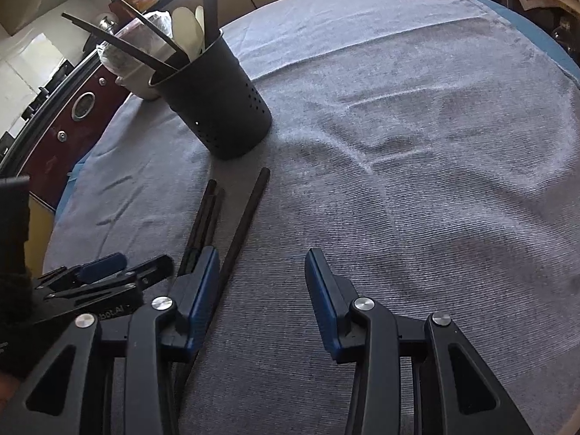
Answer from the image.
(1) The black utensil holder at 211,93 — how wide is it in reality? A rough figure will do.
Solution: The black utensil holder at 211,93: about 7 cm.
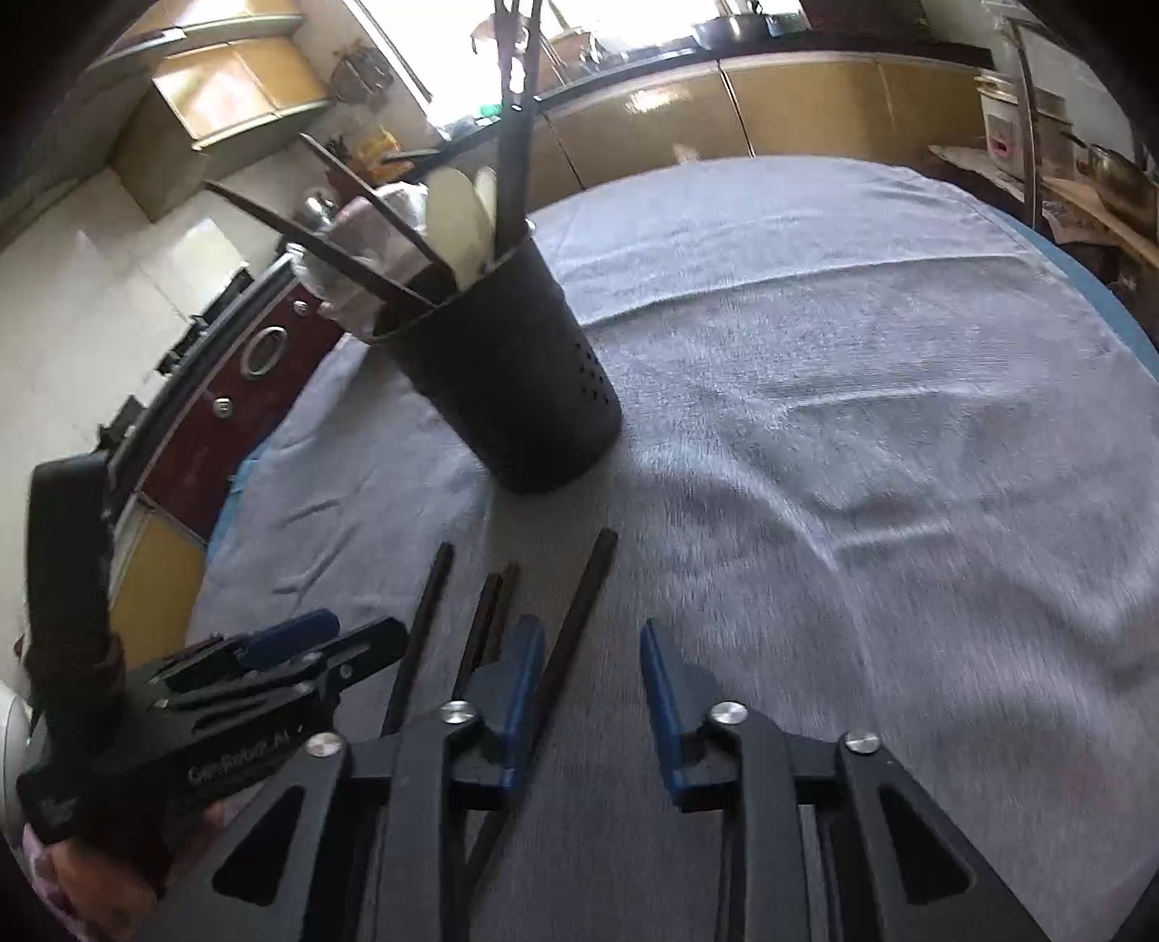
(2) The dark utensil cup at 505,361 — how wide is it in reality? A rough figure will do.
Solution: The dark utensil cup at 505,361: about 7 cm.
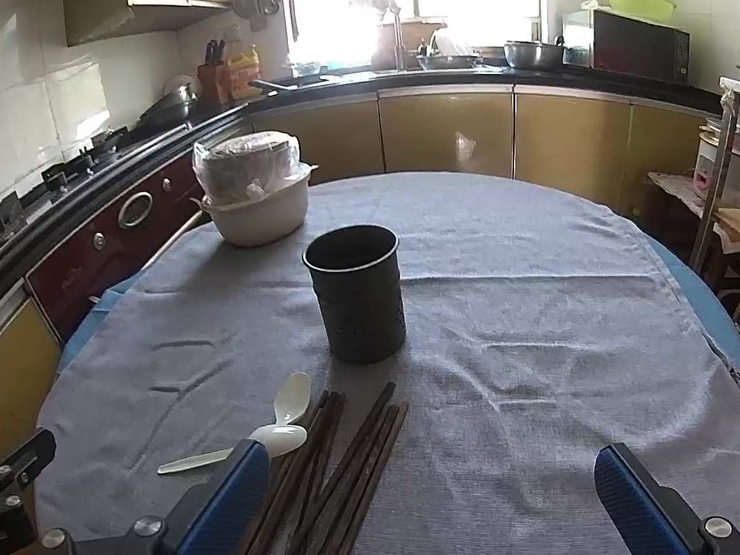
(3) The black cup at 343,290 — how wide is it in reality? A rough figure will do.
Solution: The black cup at 343,290: about 7 cm.
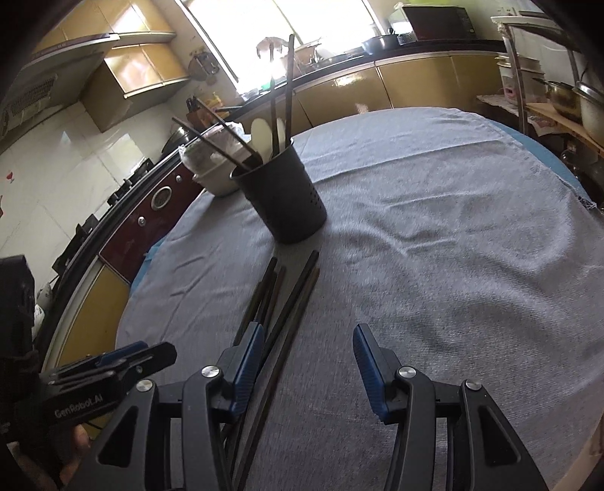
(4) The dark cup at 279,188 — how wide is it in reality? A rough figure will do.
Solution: The dark cup at 279,188: about 7 cm.
